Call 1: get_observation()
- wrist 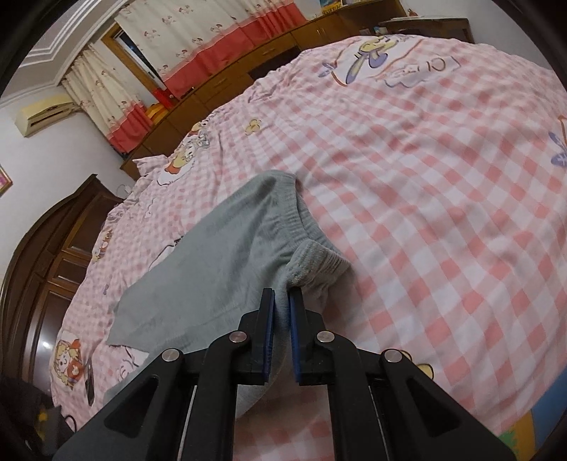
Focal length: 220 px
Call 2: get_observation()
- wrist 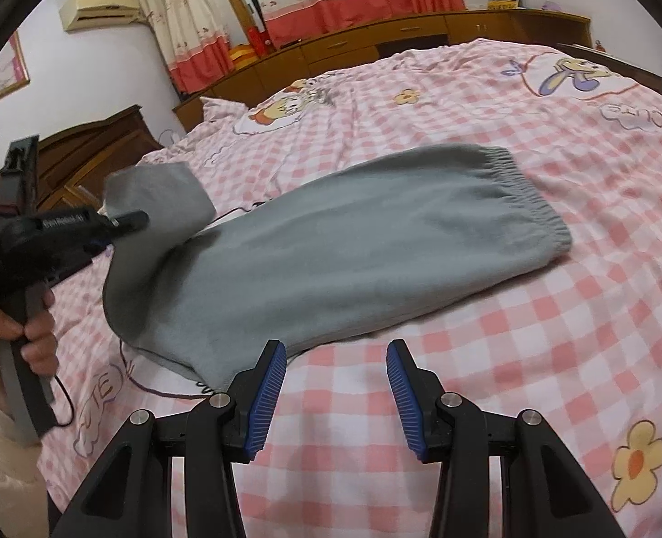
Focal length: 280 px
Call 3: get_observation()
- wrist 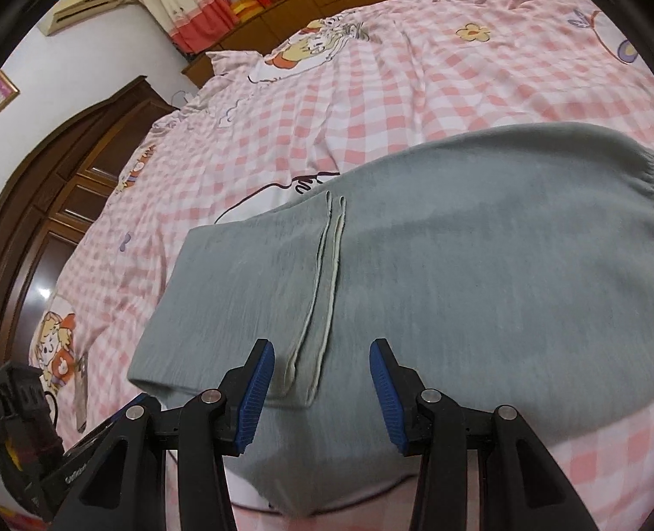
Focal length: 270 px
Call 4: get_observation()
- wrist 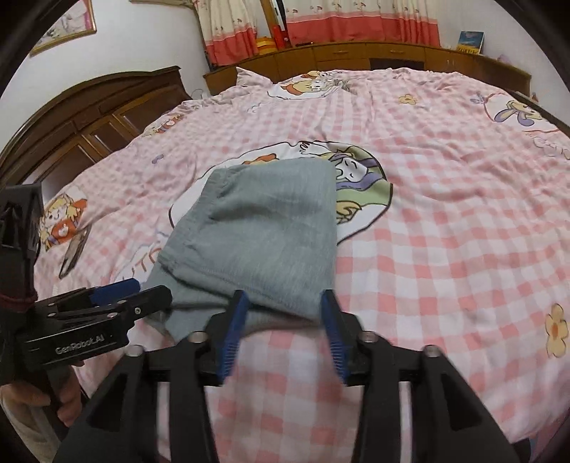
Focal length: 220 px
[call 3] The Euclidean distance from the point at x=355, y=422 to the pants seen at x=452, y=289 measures eight centimetres.
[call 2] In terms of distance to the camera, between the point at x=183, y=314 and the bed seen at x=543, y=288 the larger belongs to the point at x=183, y=314.
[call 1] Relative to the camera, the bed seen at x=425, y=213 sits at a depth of sixteen centimetres.
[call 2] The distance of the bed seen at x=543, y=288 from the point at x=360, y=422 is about fourteen centimetres.
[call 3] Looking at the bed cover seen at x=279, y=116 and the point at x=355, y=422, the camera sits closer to the point at x=355, y=422.
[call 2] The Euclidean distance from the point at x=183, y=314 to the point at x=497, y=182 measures thirty-one centimetres.
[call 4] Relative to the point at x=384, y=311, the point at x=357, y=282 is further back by two centimetres.
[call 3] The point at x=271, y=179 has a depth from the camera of twenty-seven centimetres.
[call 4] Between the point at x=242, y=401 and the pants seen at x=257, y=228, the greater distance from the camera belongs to the pants seen at x=257, y=228.
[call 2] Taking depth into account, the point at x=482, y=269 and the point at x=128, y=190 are thirty centimetres apart.
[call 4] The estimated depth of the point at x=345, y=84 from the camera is fifty-four centimetres.
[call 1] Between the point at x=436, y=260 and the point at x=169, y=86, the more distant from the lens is the point at x=169, y=86.
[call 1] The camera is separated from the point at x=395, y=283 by fifteen centimetres.
